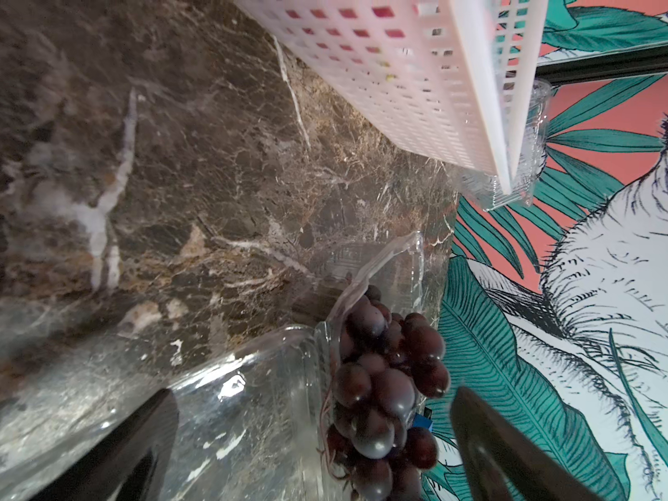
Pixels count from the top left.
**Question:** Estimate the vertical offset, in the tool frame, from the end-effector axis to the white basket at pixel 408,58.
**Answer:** Go 3.9 in up.

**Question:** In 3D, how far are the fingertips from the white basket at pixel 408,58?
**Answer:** Looks like 4.7 in.

